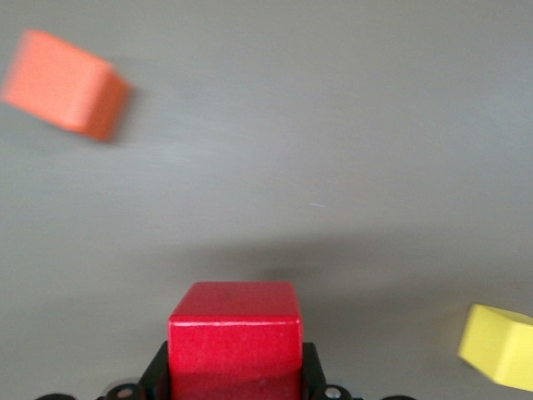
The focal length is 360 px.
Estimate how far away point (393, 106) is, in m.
0.29
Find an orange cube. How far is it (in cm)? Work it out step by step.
Position in the image: (57, 82)
Edges: (51, 122), (82, 50)
Span in pixels = √((82 − 51)² + (122 − 50)²) = 78 px
True span ≈ 5.0 cm
Depth = focal length × true span ÷ span in pixels = 360 × 5.0 ÷ 78 = 23.1 cm
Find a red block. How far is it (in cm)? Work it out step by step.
Position in the image: (236, 332)
Edges: (169, 360), (301, 360)
Span in pixels = 301 − 169 = 132 px
True span ≈ 4.9 cm
Depth = focal length × true span ÷ span in pixels = 360 × 4.9 ÷ 132 = 13.4 cm
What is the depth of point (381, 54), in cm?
28.1
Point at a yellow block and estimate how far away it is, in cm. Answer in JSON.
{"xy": [507, 344], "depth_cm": 26.4}
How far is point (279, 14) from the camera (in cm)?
27.3
